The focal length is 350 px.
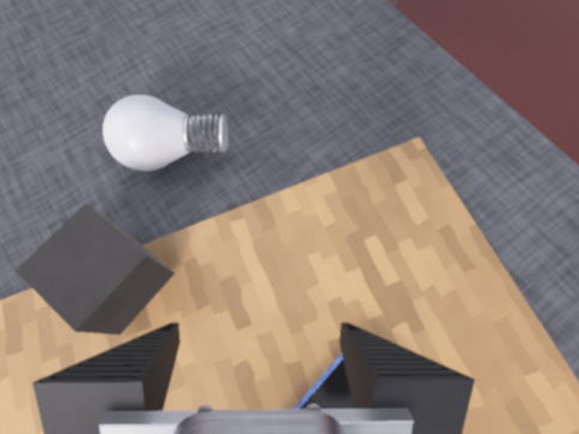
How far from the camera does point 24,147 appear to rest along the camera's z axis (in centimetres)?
27.1

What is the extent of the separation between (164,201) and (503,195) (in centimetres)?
24.3

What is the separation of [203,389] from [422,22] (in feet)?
4.242

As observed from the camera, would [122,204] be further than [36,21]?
No

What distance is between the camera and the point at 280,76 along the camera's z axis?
0.294 metres

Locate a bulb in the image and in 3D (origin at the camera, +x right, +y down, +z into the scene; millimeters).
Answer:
(158, 133), at (-85, -54, 226)

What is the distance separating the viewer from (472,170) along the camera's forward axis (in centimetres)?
26.3

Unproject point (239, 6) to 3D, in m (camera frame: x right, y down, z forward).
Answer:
(-0.046, -0.193, 0.322)

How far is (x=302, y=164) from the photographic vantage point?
10.44 inches

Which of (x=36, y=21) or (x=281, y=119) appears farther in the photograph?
(x=36, y=21)

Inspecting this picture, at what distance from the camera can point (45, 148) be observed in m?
0.271

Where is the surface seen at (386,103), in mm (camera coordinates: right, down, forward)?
(77, -91, 284)

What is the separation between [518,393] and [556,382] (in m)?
0.024

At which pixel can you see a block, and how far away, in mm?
[94,274], 185 mm

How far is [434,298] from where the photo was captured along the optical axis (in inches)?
9.06

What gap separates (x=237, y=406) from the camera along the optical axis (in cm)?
20.8

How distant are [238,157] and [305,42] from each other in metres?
0.124

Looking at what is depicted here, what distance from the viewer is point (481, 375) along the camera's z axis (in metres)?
0.215
